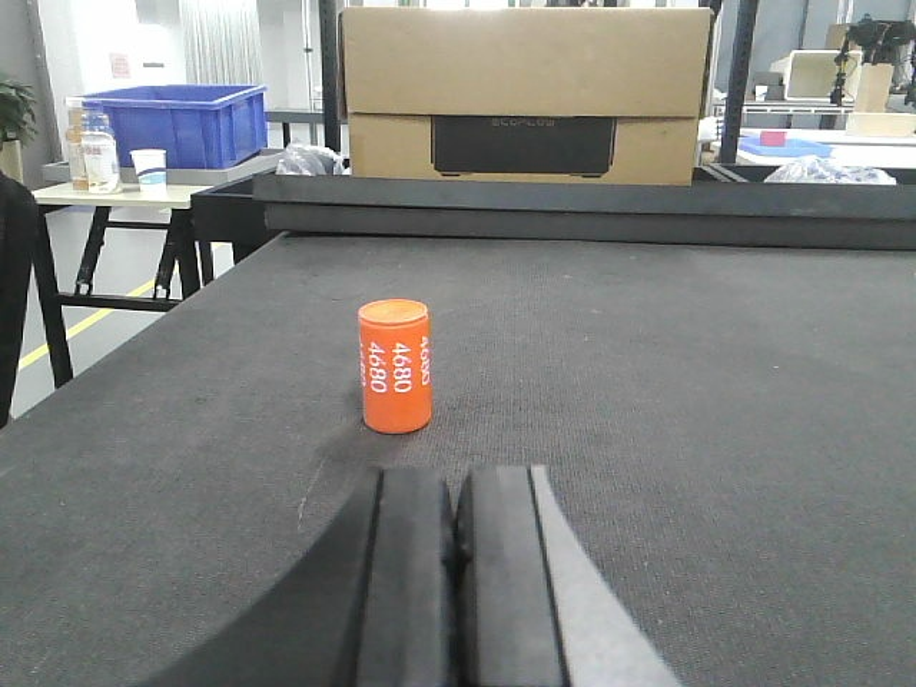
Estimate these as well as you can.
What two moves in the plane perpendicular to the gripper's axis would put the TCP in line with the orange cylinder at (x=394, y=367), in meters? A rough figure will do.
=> The gripper should go 0.03 m left and 0.13 m down.
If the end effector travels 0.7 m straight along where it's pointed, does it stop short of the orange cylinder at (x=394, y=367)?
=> No
